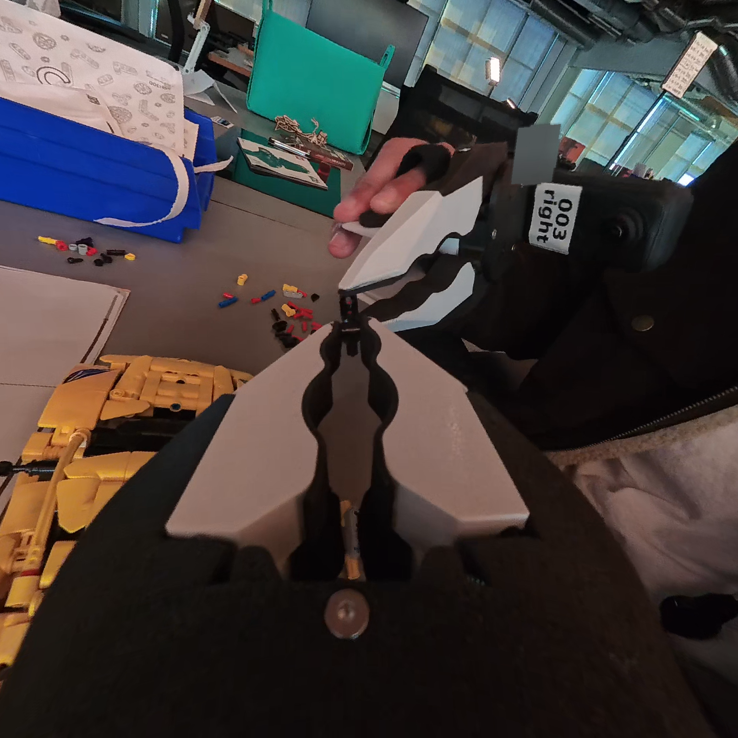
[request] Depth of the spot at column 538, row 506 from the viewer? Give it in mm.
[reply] Approximately 70 mm.
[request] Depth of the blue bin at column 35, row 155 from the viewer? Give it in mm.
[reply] Approximately 334 mm.
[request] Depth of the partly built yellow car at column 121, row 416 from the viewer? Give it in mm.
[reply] Approximately 219 mm.
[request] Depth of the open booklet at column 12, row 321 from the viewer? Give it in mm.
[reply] Approximately 265 mm.
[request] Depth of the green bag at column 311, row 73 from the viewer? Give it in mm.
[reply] Approximately 1084 mm.
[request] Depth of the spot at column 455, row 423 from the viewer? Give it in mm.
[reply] Approximately 87 mm.
